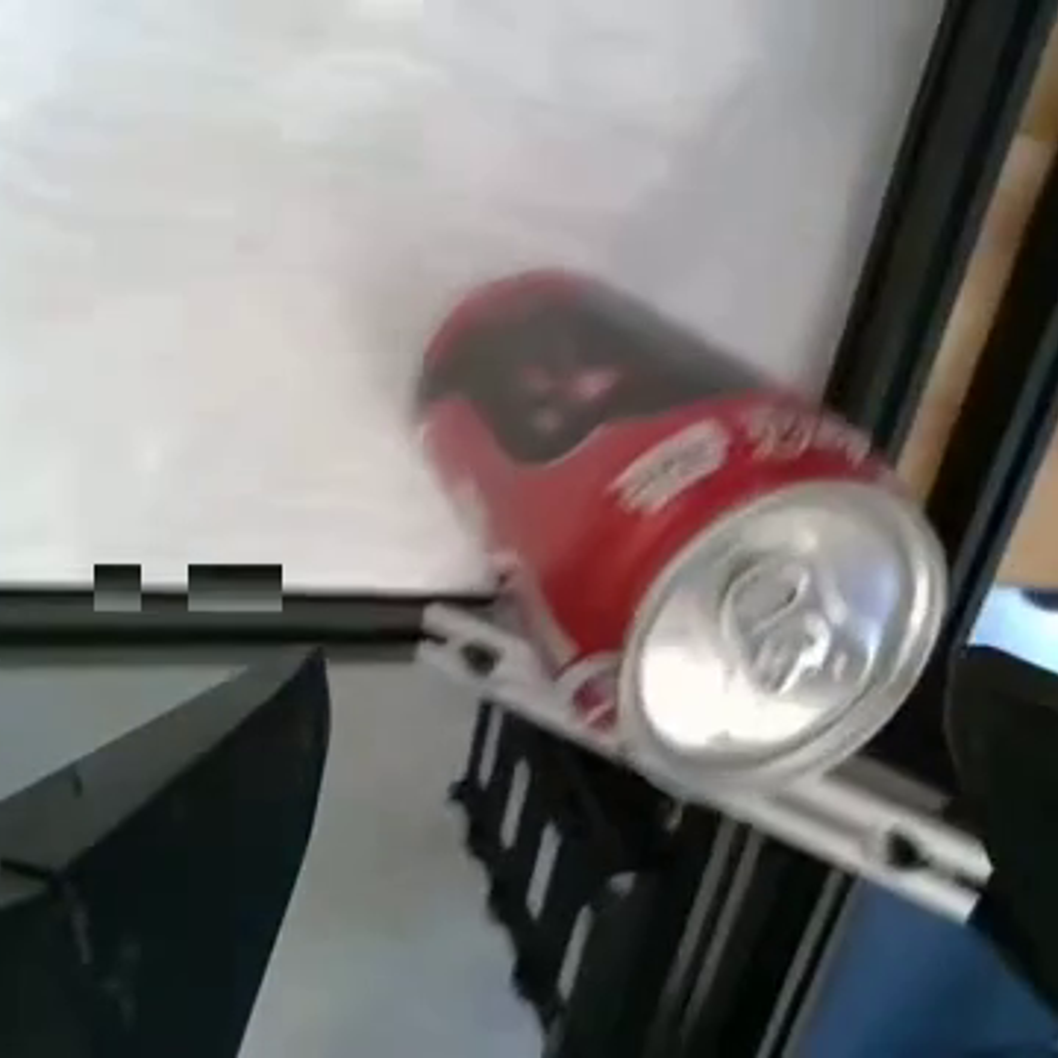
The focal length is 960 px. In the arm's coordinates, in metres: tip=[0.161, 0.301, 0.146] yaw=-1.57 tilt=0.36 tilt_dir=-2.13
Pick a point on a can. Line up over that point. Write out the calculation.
Can: at (718, 556)
Where the gripper would land: (545, 507)
Error right in the picture ≈ 0.018 m
Error up in the picture ≈ 0.001 m
Picture right, in the arm's axes = (cos(yaw), sin(yaw)) = (cos(-1.57), sin(-1.57)) = (0.001, -1.000)
Picture up, in the arm's axes = (-sin(yaw), cos(yaw)) = (1.000, 0.001)
Move = error right × picture right + error up × picture up = 0.018 × (0.001, -1.000) + 0.001 × (1.000, 0.001) = (0.001, -0.018) m
Goal = tip + move = (0.161, 0.301) + (0.001, -0.018) = (0.162, 0.283) m
Distance to move = √(0.001² + (-0.018)²) = 0.018 m
Lined up already (within 0.02 m)? 0.018 < 0.02, so yes
